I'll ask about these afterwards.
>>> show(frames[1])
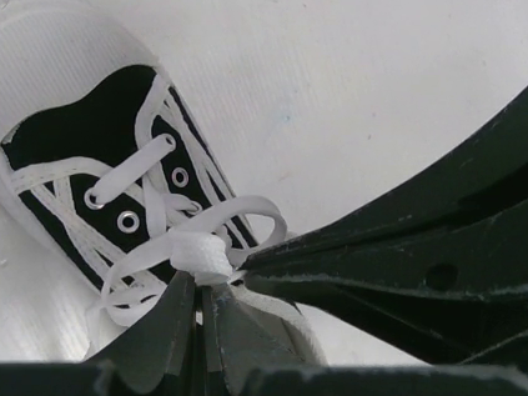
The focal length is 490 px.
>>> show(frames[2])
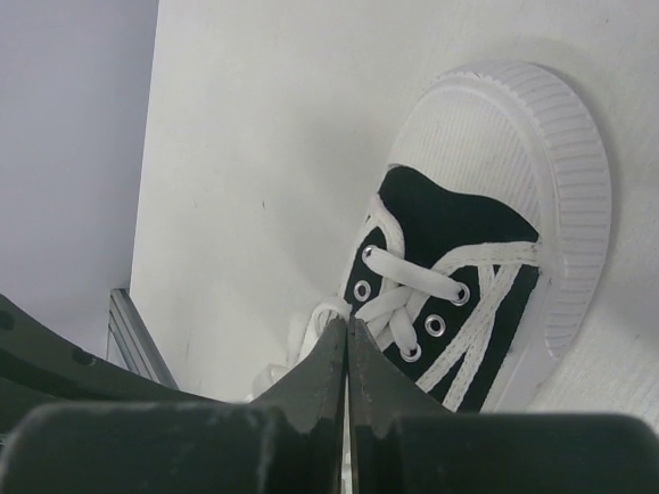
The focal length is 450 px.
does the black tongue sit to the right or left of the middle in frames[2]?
right
